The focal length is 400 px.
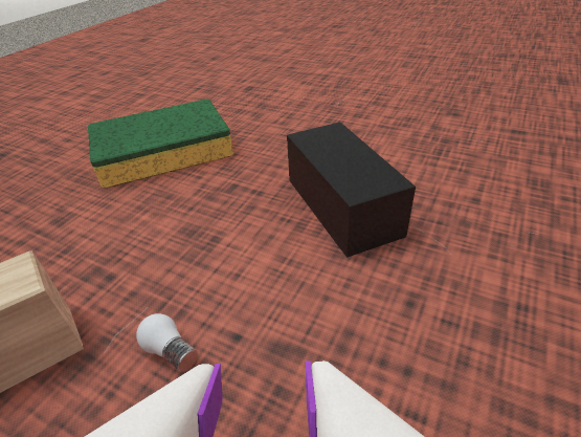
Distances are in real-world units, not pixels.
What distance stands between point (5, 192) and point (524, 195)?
0.395 metres

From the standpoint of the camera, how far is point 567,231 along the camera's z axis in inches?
10.07

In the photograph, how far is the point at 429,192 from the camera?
294 millimetres

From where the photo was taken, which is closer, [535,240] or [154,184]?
[535,240]

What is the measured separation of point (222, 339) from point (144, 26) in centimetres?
66.3

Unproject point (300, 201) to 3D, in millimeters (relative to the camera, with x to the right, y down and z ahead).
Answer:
(8, -12, 293)

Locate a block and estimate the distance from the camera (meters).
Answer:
(350, 188), 0.233 meters

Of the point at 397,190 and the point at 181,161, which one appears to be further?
the point at 181,161

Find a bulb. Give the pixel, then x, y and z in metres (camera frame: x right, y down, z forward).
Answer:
[165, 342], at (-0.059, 0.058, 0.188)

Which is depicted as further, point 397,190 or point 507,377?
point 397,190

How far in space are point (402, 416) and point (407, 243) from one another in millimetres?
110

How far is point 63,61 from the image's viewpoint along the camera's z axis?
1.878ft

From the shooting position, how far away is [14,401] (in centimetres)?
18.5

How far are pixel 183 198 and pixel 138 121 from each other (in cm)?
9.8

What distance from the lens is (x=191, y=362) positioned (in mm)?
188

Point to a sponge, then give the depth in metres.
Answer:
(157, 143), 0.317 metres

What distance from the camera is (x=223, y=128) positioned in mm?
331

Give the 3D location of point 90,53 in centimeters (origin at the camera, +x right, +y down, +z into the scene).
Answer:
(-29.4, -24.1, 59.2)

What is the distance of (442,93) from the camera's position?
424 millimetres

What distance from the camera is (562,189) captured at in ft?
0.949
